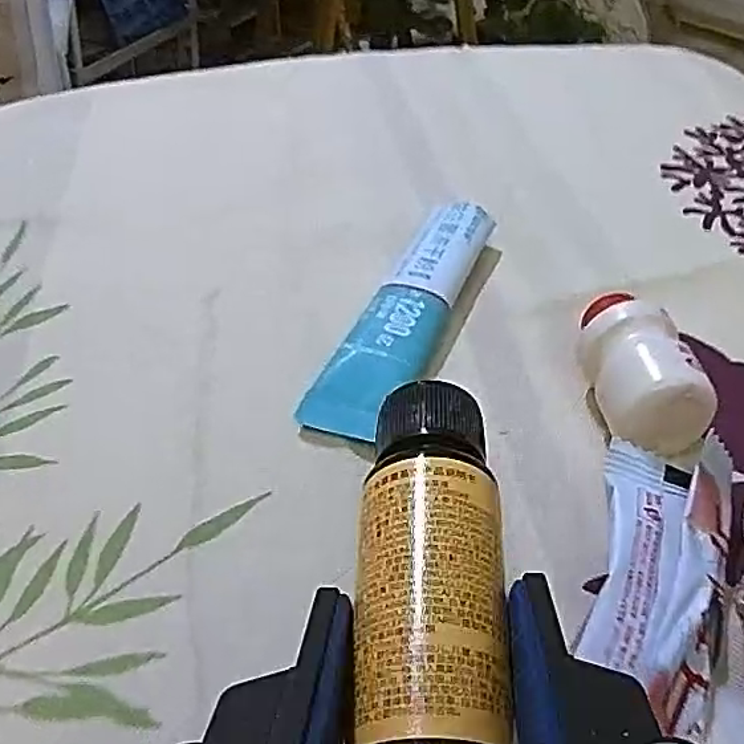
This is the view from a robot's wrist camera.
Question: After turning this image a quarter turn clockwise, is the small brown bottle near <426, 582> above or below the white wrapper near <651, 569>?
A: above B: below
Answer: A

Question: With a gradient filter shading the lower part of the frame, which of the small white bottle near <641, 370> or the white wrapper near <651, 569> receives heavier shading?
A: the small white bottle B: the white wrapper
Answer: B

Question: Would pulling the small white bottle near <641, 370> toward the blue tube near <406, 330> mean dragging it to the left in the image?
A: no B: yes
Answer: B

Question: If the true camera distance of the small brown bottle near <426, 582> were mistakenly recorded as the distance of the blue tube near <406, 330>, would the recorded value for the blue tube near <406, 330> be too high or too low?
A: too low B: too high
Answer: A

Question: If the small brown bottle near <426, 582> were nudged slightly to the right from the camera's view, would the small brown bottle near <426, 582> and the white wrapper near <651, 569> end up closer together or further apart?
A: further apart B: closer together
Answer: B

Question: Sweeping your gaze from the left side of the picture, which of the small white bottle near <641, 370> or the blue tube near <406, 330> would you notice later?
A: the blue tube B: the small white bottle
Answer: B

